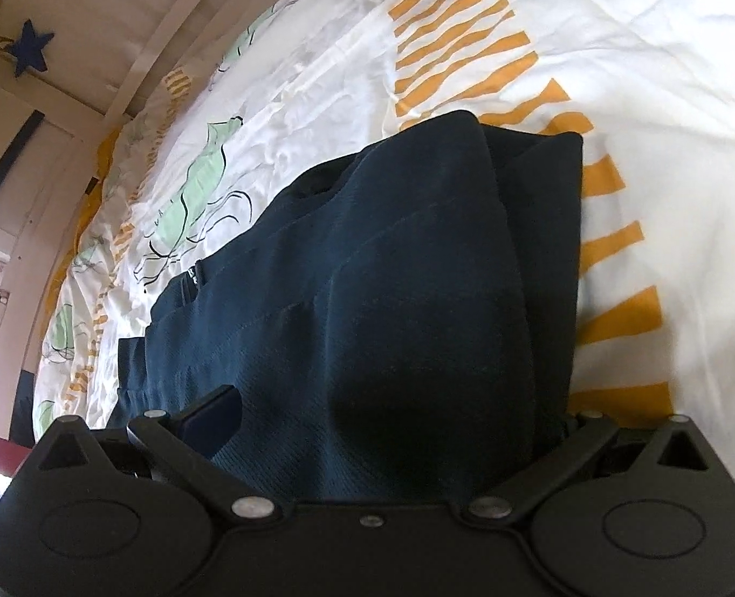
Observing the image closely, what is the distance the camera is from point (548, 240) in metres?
0.105

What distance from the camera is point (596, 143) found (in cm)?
12.5

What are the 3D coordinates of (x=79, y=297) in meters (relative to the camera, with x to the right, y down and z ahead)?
(-0.719, -0.002, 0.812)

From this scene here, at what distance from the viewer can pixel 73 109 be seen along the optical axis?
1.142 m

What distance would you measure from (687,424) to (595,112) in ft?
0.395

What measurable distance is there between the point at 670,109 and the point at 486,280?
104mm

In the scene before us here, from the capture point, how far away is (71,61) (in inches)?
39.23

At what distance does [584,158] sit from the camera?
127 millimetres

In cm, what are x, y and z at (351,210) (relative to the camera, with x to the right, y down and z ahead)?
(-0.6, -3.2, 14.1)

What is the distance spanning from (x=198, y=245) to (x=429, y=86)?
1.028ft

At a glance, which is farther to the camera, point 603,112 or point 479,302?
point 603,112

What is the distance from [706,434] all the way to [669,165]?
86 mm

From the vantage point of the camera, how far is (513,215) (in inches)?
4.40

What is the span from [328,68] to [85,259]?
900 millimetres

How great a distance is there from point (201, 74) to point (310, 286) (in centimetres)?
116.6

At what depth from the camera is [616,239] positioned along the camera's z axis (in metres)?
0.110

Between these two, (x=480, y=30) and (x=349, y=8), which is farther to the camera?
(x=349, y=8)

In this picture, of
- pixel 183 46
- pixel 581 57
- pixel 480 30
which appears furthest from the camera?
pixel 183 46

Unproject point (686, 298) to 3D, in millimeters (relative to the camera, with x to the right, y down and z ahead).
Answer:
(91, 0, 88)

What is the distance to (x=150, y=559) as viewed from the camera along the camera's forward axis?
1.58 inches

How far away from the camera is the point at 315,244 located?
0.516 ft

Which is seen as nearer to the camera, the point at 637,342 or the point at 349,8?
the point at 637,342

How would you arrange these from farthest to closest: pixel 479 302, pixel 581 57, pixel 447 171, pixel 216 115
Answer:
pixel 216 115
pixel 581 57
pixel 447 171
pixel 479 302
